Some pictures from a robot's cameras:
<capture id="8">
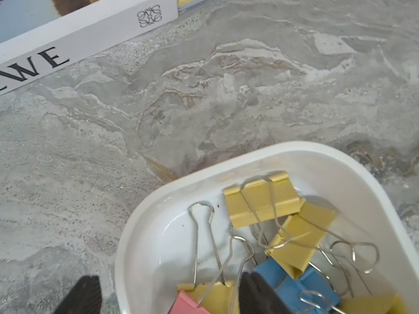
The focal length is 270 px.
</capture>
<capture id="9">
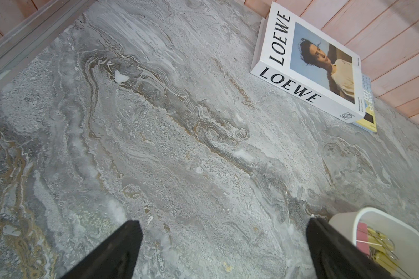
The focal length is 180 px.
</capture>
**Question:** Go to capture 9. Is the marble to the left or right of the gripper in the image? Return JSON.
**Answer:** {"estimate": "left"}

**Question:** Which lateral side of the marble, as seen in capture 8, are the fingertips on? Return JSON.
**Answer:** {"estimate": "left"}

